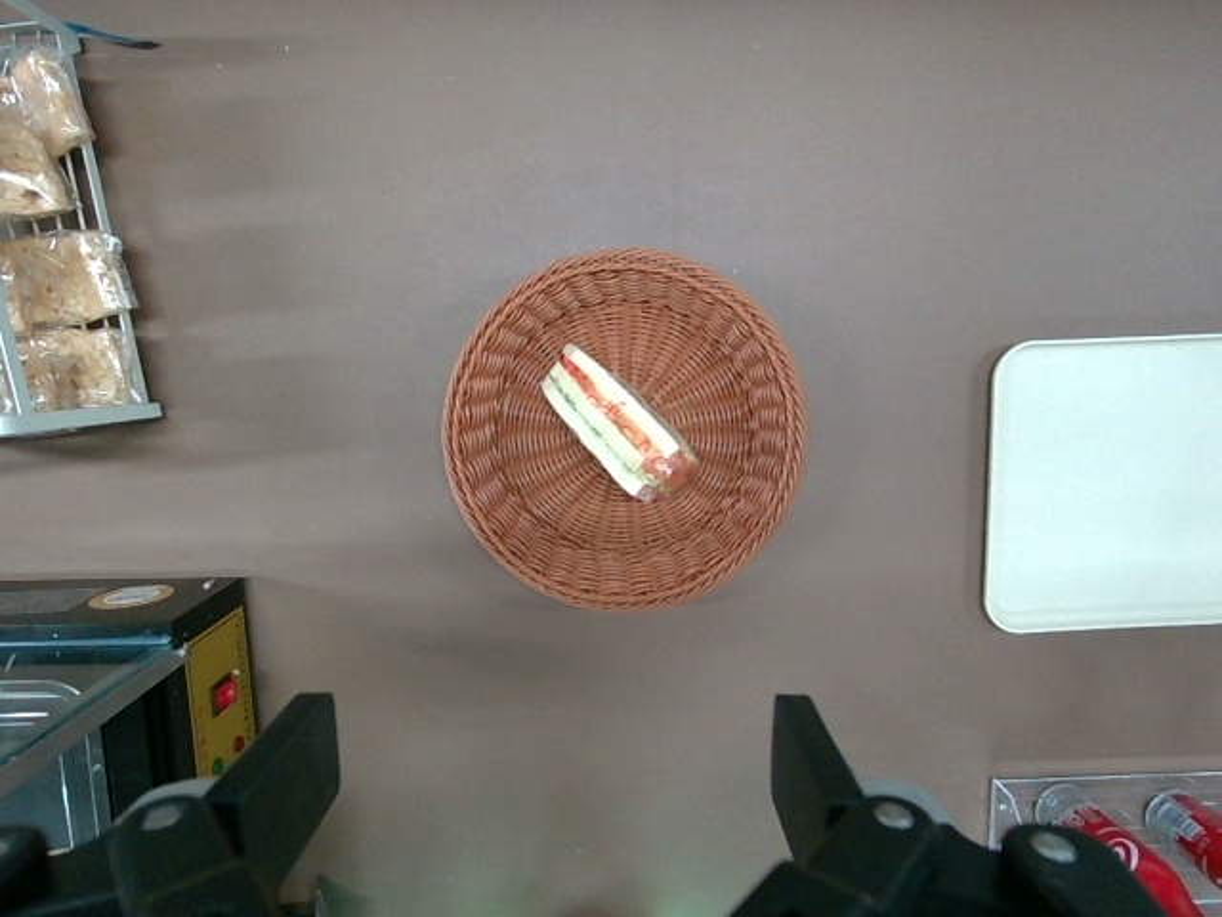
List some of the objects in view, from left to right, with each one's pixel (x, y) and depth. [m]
- bagged bread: [50, 106], 0.536 m
- bagged bread: [56, 277], 0.554 m
- bagged bread: [83, 367], 0.569 m
- black toaster oven: [113, 690], 0.490 m
- wrapped sandwich: [646, 457], 0.549 m
- brown wicker basket: [686, 337], 0.607 m
- red soda can: [1066, 805], 0.684 m
- white tray: [1104, 511], 0.652 m

